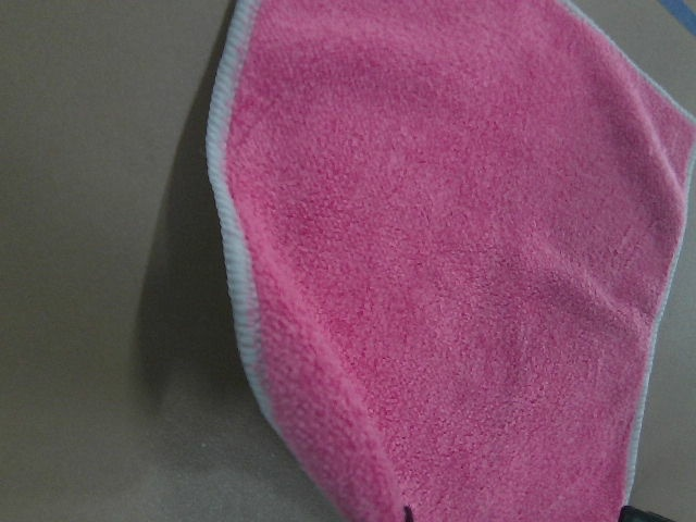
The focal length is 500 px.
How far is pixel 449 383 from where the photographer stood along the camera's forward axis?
19.5 centimetres

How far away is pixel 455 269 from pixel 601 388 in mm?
110

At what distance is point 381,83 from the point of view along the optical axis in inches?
6.74

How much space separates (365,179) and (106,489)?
12.3 centimetres

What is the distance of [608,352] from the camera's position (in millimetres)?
241

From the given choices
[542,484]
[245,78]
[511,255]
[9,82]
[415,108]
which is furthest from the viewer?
[542,484]

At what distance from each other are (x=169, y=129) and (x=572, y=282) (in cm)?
17.4

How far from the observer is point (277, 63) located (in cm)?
15.4

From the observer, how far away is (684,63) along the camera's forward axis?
10.14 inches

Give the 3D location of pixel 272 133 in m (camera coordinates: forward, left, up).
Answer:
(0.157, 0.023, 0.040)

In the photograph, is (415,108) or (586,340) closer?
(415,108)

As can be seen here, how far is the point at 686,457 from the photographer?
0.949 feet

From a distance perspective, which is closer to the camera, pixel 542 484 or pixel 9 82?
pixel 9 82

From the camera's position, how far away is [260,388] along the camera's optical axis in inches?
5.86

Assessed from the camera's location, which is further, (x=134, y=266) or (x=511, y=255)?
(x=511, y=255)

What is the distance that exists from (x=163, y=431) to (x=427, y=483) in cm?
10.2

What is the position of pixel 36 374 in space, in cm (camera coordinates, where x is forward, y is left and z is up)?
(13.4, 8.3, -3.0)

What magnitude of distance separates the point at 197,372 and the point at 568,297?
0.523ft

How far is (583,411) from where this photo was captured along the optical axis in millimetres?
236

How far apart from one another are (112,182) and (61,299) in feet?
0.11

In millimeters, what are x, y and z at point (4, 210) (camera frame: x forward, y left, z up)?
(128, 87, 13)

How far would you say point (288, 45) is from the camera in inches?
6.08

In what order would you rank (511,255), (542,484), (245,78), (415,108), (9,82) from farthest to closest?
1. (542,484)
2. (511,255)
3. (415,108)
4. (245,78)
5. (9,82)
